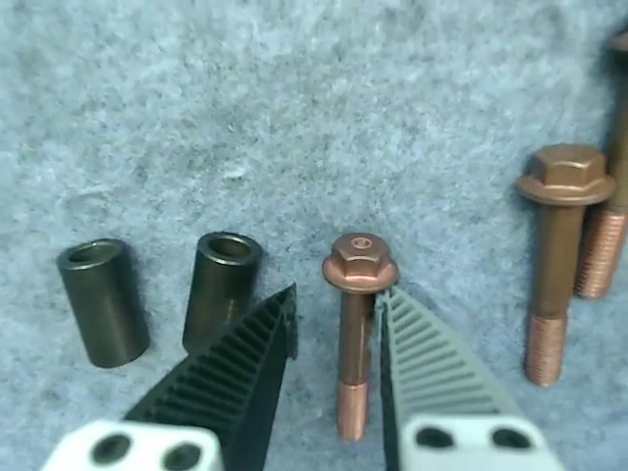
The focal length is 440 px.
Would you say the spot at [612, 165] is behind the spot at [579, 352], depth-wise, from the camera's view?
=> no
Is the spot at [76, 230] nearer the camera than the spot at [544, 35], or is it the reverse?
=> the spot at [544, 35]
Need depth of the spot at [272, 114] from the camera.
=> It's roughly 11.4 cm from the lens.
